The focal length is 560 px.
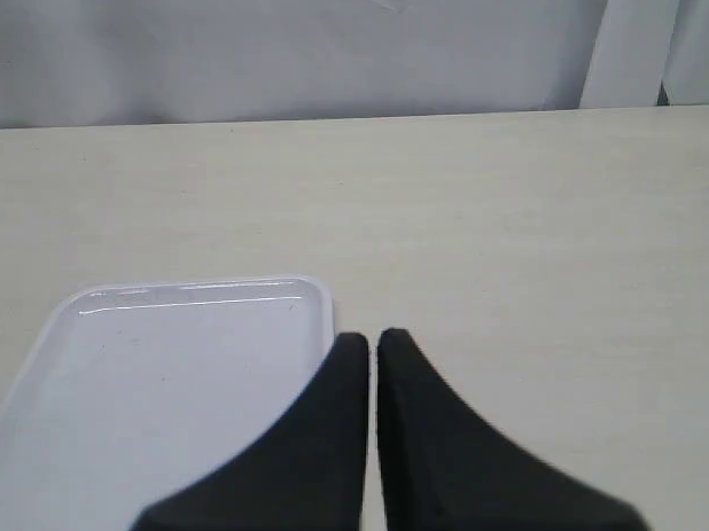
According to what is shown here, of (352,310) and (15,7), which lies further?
(15,7)

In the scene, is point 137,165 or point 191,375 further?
point 137,165

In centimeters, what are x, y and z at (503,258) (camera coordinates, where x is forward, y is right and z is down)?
(44.9, 11.8, -0.6)

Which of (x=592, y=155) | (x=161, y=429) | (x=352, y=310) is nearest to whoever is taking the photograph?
(x=161, y=429)

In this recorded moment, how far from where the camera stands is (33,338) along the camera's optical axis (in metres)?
0.393

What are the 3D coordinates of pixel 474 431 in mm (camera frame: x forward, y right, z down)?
(77, 16, 22)

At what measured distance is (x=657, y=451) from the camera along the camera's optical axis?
0.311 m

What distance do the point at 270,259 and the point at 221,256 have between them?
0.135 feet

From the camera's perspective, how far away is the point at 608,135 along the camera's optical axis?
24.91 inches

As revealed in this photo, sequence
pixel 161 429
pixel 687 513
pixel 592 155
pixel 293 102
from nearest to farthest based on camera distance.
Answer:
pixel 687 513 < pixel 161 429 < pixel 592 155 < pixel 293 102

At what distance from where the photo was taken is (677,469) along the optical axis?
0.302 m

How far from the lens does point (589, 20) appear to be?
0.661 metres

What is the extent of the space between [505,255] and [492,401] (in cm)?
15.0

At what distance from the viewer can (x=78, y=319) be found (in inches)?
15.96

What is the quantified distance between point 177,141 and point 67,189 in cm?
13.8

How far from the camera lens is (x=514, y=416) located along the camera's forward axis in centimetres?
33.0

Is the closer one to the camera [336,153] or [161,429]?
[161,429]

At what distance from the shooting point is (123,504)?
0.297 metres

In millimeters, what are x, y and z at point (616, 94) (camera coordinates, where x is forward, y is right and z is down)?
(688, 320, -209)

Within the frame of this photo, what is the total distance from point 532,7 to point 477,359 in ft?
1.566

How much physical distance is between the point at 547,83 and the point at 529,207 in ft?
0.883

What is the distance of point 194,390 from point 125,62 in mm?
472

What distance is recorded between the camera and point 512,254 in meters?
0.455
